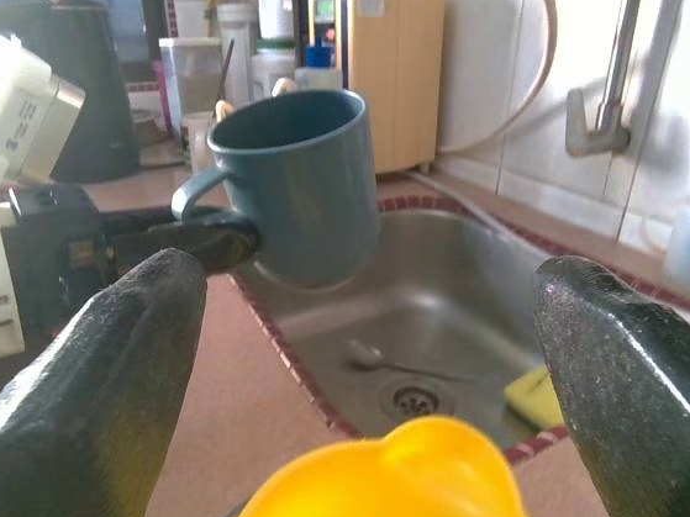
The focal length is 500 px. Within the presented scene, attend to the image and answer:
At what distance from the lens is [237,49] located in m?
1.044

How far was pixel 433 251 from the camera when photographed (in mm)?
691

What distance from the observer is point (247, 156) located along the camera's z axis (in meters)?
0.224

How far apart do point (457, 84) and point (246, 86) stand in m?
0.494

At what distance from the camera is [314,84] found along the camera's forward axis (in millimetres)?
610

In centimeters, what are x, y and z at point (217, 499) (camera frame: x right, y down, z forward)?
(-6.7, 12.6, 25.9)

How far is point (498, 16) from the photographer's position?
649 millimetres

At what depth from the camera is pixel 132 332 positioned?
0.067 m

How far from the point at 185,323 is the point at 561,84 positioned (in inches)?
24.34

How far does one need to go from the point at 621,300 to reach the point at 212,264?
19.1cm

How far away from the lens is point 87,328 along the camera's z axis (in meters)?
0.066

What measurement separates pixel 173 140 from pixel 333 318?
0.582m

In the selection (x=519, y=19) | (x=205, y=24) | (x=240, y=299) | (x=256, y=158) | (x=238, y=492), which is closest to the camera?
(x=256, y=158)

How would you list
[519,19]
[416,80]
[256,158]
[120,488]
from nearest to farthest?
[120,488], [256,158], [519,19], [416,80]

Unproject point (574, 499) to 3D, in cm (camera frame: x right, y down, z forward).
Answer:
(12.0, 12.6, 26.1)

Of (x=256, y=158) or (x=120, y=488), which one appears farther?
(x=256, y=158)

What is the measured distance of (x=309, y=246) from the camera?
251mm

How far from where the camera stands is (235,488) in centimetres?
26.5

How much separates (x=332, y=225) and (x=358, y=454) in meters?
0.109

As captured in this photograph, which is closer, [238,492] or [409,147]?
[238,492]

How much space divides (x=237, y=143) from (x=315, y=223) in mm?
68

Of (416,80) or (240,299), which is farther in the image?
(416,80)

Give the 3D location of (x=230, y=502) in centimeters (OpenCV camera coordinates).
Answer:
(-6.0, 12.6, 25.6)
